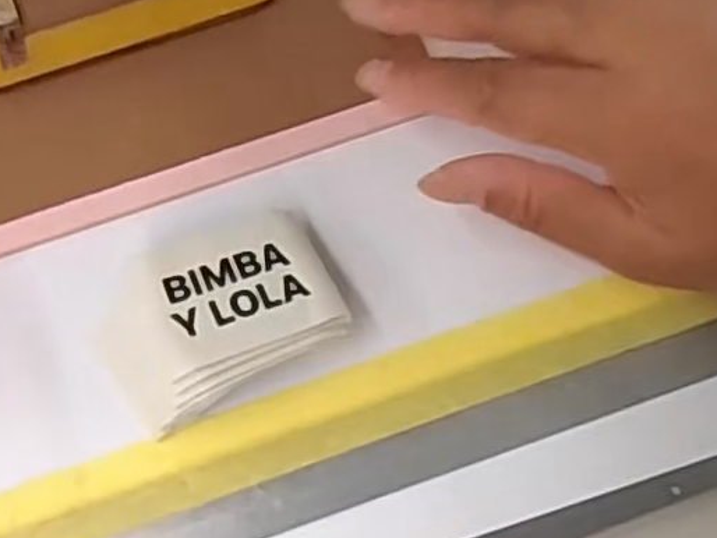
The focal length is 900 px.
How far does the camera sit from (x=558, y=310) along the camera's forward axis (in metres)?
0.28

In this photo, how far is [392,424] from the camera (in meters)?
0.27

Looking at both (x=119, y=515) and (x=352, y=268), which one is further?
(x=352, y=268)

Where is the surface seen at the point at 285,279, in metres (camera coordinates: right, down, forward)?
(-0.022, 0.003, 0.265)

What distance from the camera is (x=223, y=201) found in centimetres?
28.7

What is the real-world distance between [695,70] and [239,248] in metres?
0.13

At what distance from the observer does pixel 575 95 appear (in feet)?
0.81

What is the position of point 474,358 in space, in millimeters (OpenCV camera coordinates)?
(35, 28, 279)

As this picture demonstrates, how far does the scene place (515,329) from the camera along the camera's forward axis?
0.28 meters

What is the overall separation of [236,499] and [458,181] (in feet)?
0.37

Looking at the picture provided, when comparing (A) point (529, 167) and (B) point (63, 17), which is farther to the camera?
(B) point (63, 17)

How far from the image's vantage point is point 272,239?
0.891ft

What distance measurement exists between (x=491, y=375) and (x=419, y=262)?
0.135 feet

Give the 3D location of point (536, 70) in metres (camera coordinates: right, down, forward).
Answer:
(0.046, -0.052, 0.248)

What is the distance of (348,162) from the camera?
290 millimetres

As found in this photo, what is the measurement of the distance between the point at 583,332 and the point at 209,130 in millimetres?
138

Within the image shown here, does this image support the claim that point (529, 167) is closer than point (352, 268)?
Yes

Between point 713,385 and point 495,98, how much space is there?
115 mm

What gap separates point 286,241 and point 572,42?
3.79 inches

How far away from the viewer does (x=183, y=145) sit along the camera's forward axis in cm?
30.2

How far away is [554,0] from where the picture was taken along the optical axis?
249mm
